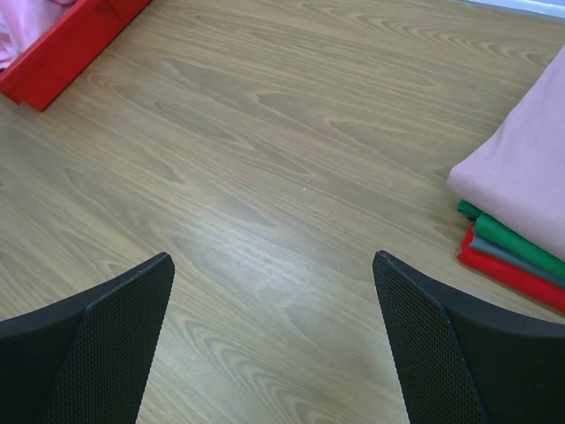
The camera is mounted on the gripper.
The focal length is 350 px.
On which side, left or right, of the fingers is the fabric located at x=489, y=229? Easy: right.
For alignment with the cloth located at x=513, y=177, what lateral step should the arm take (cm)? 18.0 centimetres to the right or so.
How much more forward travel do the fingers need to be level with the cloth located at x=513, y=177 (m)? That'd be 0.107 metres.
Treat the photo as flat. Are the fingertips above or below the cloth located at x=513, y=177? In the photo, the fingertips are below the cloth located at x=513, y=177.
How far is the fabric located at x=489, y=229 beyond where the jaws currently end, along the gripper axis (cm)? Still 8.6 centimetres.
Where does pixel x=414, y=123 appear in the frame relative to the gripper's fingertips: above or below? In the frame, pixel x=414, y=123 is above the gripper's fingertips.
